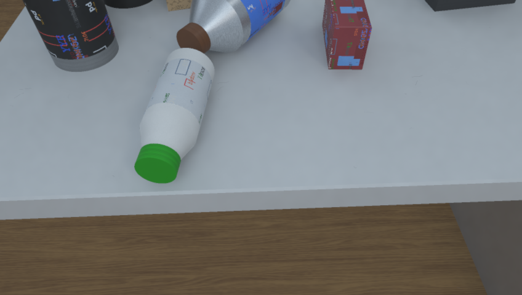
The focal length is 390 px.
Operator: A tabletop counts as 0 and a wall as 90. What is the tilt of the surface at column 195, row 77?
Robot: 39°
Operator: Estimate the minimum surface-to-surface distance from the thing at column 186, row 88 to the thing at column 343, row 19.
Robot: 111 mm
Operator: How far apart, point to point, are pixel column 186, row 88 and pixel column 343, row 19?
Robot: 160 mm
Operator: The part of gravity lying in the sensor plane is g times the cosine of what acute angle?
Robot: 49°
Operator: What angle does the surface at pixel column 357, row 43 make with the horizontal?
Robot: 90°
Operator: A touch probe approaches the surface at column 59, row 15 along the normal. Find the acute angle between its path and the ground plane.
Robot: 0°
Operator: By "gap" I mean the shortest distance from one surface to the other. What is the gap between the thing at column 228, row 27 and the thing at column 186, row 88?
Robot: 15 mm
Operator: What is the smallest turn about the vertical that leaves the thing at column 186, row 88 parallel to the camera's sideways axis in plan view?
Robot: 85°
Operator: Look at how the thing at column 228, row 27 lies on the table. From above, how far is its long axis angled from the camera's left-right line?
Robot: 57°
